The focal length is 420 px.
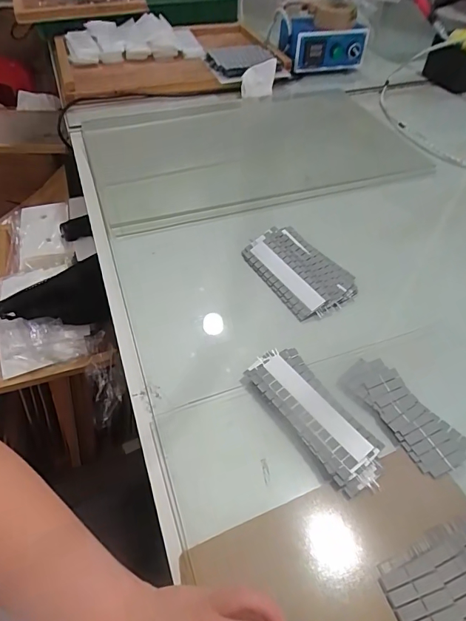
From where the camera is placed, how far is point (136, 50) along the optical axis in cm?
89.3

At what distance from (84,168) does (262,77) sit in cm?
41.1

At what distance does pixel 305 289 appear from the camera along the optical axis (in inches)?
19.79

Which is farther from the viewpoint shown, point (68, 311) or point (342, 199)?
point (68, 311)

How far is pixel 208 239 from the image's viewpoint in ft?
1.975

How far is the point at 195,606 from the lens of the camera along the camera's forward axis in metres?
0.279

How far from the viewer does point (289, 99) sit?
85.8cm

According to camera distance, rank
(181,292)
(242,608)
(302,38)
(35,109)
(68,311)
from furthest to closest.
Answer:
(35,109) → (302,38) → (68,311) → (181,292) → (242,608)

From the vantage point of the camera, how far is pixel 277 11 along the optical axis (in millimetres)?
908

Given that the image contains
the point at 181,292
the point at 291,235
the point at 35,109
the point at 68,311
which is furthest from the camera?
the point at 35,109

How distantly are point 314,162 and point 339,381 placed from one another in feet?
1.423

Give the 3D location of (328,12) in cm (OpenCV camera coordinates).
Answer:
(19.9, -61.9, 86.5)

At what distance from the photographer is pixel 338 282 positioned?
51.3 cm

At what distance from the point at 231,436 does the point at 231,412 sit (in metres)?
0.024

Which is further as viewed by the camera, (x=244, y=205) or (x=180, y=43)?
(x=180, y=43)

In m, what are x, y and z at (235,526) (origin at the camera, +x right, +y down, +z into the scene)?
(0.002, 0.176, 0.339)

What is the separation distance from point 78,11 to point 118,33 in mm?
115

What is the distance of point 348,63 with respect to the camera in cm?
93.6

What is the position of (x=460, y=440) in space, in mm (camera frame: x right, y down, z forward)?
(210, 121, 385)

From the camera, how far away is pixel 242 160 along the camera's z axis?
714mm

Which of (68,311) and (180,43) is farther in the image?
(180,43)

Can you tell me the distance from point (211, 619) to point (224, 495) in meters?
0.098

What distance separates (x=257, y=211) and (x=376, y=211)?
0.665 ft
